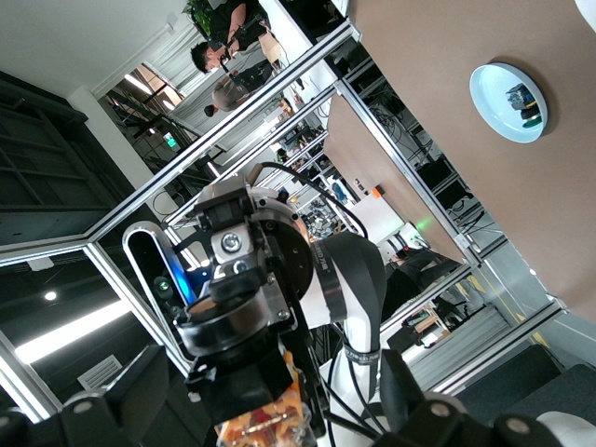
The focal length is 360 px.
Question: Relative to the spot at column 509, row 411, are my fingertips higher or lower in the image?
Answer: Higher.

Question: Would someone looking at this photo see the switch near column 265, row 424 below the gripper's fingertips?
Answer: Yes.

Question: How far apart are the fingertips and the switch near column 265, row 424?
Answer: 3.1 centimeters.

